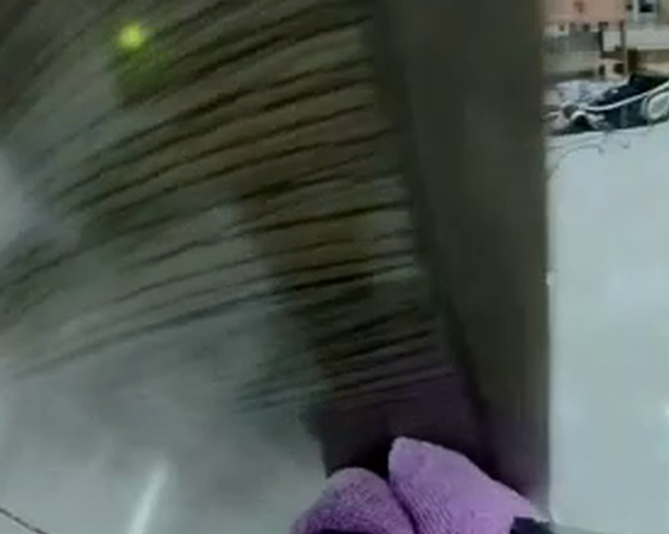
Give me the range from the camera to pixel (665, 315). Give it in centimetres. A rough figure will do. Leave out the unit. 48
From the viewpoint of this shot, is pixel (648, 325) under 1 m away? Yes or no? Yes.
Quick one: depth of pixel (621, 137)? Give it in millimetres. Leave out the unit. 1119
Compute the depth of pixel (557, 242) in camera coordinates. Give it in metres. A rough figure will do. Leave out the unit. 0.78
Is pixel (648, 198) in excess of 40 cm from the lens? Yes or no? Yes.
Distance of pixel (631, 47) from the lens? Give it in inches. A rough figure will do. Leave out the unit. 68
